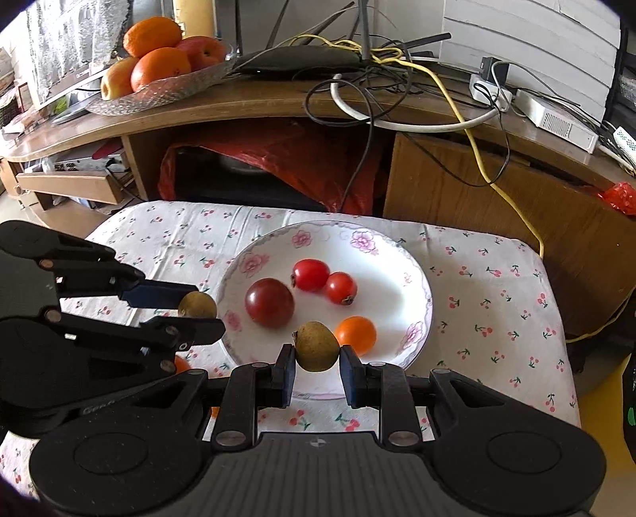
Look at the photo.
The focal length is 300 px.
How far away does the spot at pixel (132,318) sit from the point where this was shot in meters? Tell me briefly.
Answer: Relative to the camera, the spot at pixel (132,318) sits at a depth of 0.260 m.
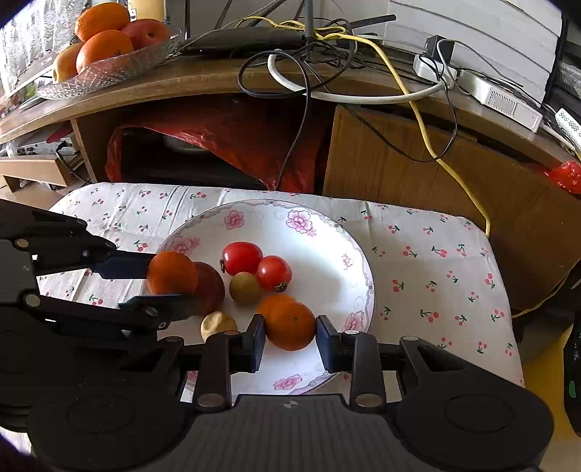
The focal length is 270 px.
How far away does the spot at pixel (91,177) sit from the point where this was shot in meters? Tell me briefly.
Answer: Relative to the camera, the spot at pixel (91,177) sits at a depth of 0.369 m.
